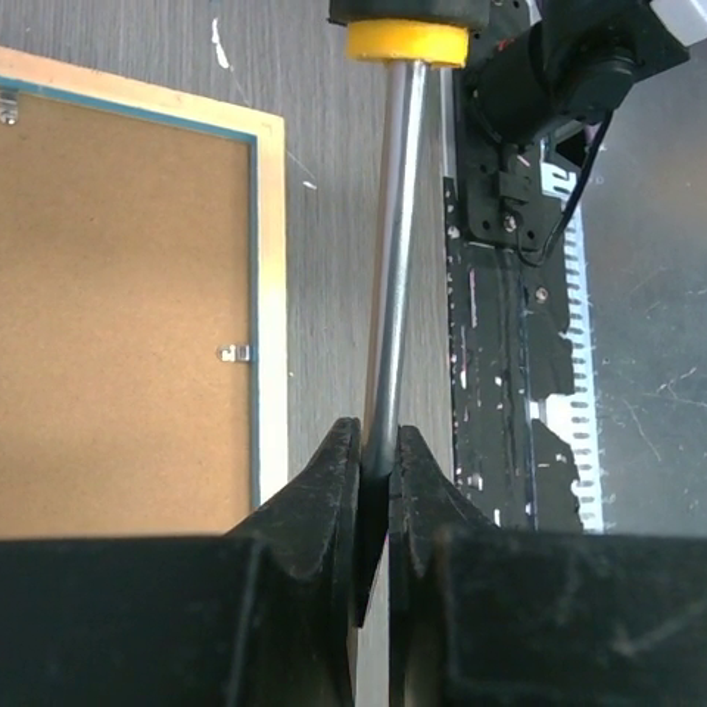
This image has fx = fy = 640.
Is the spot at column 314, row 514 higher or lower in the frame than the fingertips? lower
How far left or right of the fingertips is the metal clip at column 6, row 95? left by 166 millimeters
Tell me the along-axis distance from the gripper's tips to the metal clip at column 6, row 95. 191 millimeters
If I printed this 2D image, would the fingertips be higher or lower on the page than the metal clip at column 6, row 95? lower
